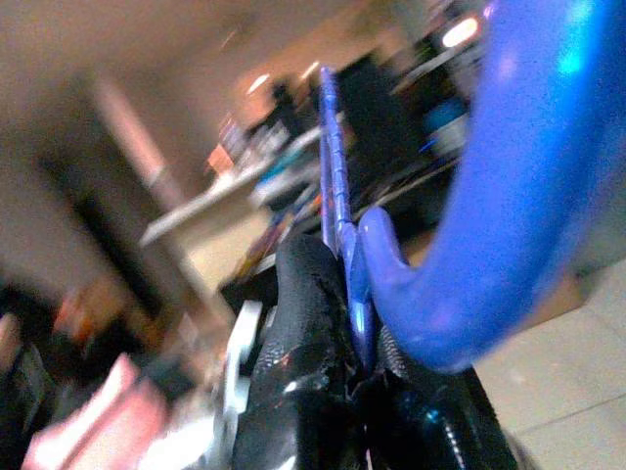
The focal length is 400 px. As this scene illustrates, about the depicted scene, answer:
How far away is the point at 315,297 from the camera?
0.233ft

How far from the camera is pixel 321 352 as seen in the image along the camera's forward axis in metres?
0.064

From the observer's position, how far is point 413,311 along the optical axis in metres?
0.062

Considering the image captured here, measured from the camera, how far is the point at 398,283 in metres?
0.066

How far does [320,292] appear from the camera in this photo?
0.237ft

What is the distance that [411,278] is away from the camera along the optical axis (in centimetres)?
6.5

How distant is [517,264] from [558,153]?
1.7 centimetres

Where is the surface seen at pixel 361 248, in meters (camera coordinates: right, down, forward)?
(0.008, 0.003, 0.069)

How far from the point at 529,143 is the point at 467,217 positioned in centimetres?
1.3

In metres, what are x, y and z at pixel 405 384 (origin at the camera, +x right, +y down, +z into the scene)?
(0.016, 0.026, 0.067)

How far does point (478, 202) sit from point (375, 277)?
2.1 centimetres

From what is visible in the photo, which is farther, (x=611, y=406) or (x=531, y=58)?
(x=611, y=406)

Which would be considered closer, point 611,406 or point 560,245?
point 560,245

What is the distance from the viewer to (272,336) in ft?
0.220

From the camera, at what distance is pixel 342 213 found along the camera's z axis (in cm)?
10.4

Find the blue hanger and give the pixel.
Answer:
(469, 224)
